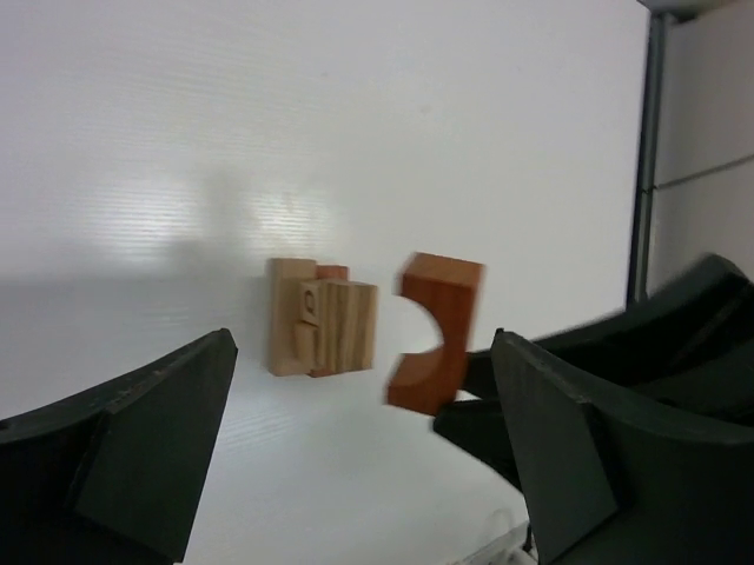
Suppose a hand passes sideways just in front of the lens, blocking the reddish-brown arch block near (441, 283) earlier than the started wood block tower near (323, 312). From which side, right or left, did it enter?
right
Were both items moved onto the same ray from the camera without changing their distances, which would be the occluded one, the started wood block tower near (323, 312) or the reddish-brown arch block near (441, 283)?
the started wood block tower
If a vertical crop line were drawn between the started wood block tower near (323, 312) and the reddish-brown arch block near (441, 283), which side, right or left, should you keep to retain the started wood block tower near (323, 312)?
left
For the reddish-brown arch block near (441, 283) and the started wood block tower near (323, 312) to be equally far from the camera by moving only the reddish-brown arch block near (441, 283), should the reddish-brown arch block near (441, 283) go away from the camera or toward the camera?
away from the camera
